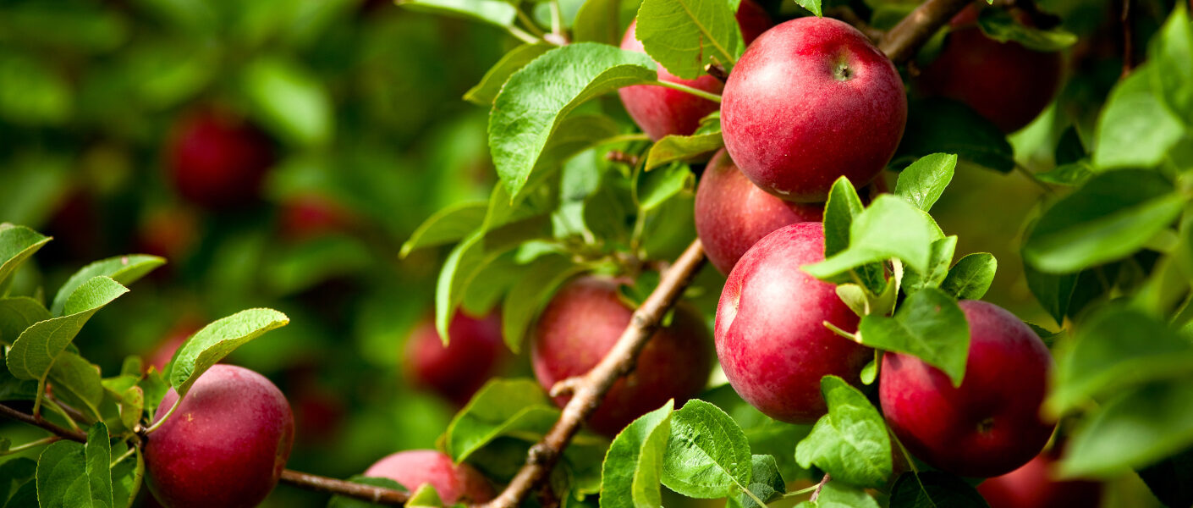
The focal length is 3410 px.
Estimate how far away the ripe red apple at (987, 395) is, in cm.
124.2
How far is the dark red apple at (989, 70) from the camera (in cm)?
142.6
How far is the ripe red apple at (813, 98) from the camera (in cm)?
129.2
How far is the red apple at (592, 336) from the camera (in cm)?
147.9
